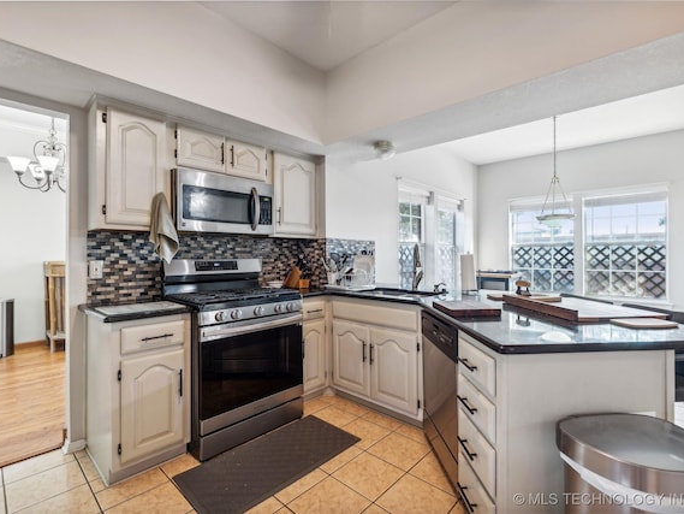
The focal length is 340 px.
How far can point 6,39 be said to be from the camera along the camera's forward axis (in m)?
1.53

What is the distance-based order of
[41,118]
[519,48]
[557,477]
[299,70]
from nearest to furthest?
1. [557,477]
2. [519,48]
3. [299,70]
4. [41,118]

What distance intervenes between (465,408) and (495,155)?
4654 mm

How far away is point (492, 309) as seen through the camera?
1713mm

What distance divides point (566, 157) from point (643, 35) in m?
3.88

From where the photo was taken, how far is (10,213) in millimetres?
4303

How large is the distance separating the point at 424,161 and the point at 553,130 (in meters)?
1.54

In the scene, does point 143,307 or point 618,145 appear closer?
point 143,307

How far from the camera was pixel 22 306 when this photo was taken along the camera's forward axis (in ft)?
14.4

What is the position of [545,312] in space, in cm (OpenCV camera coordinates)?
(104, 28, 172)

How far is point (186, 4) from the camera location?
6.77 feet

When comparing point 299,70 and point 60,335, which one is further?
point 60,335

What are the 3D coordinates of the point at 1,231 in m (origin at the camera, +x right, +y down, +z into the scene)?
(-4.15, -0.31, 4.24)

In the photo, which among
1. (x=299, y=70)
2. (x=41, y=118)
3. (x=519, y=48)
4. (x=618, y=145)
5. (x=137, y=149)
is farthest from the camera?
(x=618, y=145)

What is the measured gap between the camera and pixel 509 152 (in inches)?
196

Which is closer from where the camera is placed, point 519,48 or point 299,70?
point 519,48

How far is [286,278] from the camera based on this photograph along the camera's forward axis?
327 centimetres

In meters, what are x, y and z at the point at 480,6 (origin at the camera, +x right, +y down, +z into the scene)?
(0.81, -1.46, 1.98)

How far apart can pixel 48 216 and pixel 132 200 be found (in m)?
3.56

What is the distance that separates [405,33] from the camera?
92.3 inches

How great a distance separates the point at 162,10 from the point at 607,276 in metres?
5.63

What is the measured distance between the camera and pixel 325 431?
7.65 feet

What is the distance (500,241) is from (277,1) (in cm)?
475
